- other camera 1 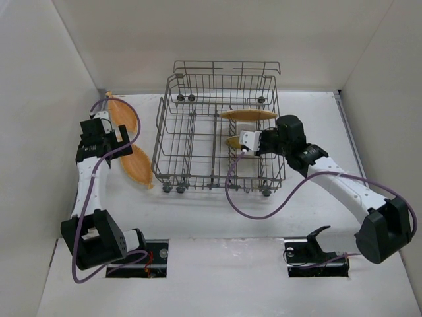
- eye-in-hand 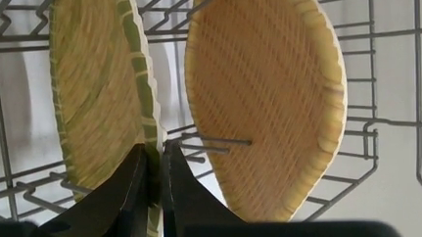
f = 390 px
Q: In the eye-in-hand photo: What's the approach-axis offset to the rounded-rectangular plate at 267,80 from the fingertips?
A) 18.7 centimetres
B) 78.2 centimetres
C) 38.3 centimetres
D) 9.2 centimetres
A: D)
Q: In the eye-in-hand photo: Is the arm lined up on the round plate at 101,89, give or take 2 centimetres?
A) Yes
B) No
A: B)
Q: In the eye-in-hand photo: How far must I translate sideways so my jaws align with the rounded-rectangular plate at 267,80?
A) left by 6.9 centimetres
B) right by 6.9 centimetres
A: B)
